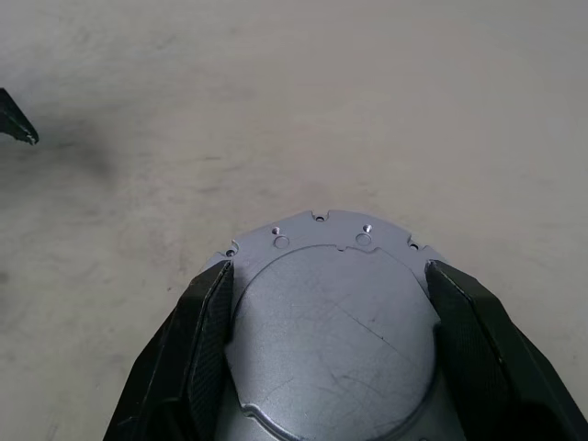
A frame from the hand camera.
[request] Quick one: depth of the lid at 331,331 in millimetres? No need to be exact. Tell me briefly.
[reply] Roughly 88 millimetres.
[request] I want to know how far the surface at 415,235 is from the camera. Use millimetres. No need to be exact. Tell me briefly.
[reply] Looks like 138 millimetres.
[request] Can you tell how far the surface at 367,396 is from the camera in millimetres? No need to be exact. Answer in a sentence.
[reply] It's 78 millimetres away.
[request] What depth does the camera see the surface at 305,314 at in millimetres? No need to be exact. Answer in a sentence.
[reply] The camera is 92 millimetres from the surface at 305,314.
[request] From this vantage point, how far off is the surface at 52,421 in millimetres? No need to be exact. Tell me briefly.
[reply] Close to 98 millimetres.
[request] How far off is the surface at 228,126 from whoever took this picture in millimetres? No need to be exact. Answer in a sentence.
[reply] The depth is 177 millimetres.
